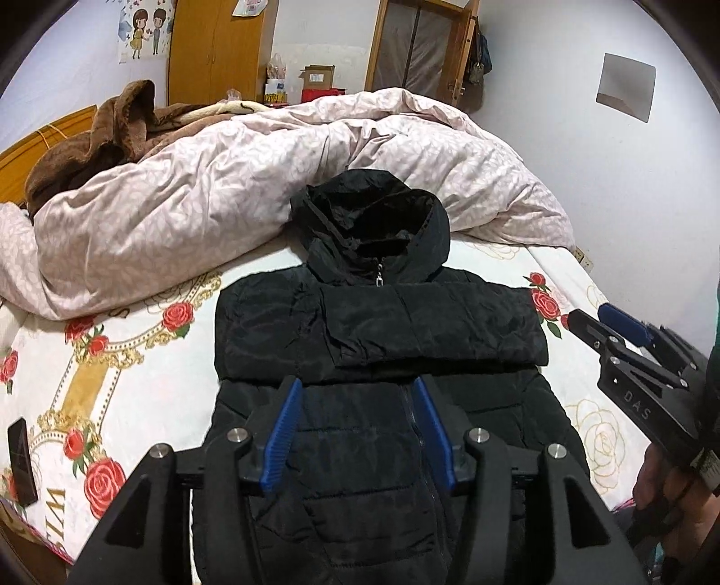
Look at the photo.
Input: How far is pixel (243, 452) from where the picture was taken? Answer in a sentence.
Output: I'd say 2.9 inches.
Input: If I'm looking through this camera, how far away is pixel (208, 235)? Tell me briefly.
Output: Approximately 16.1 inches.
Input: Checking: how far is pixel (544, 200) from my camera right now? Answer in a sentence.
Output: It's roughly 23.9 inches from the lens.
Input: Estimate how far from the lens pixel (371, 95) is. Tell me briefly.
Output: 25.1 inches or so.
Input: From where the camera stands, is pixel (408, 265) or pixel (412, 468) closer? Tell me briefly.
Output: pixel (412, 468)
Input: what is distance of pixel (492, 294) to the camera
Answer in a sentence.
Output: It's 16.3 inches away.
